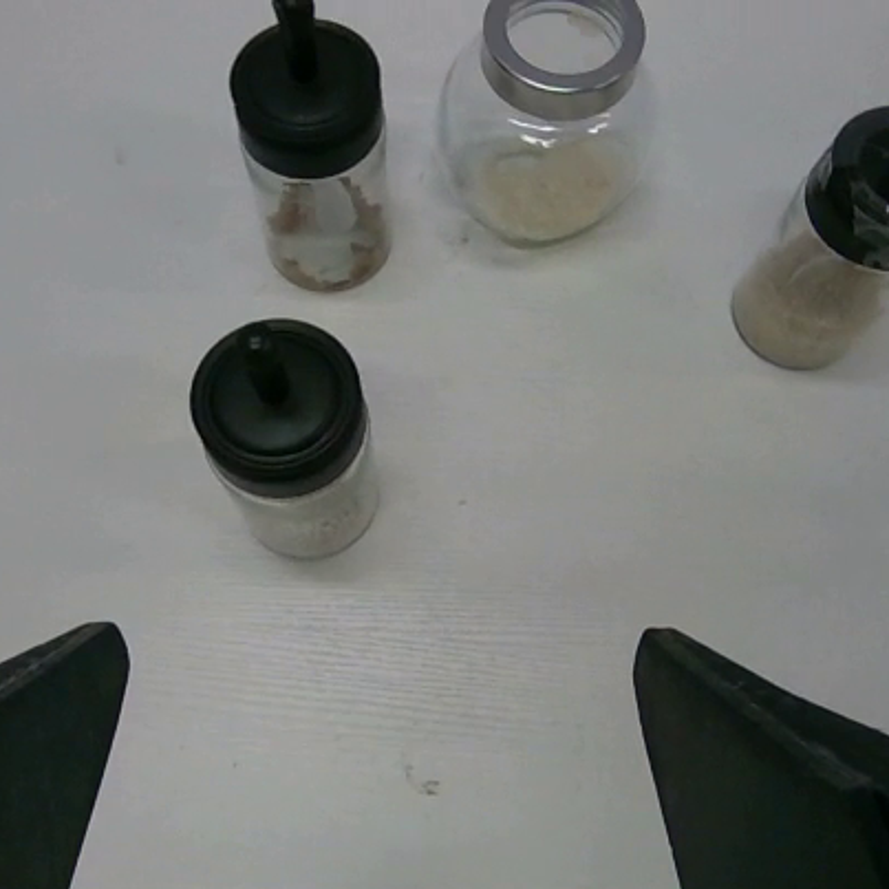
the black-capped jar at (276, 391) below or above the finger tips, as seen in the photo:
above
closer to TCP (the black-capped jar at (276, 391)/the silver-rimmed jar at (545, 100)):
the black-capped jar
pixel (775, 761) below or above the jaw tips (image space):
below
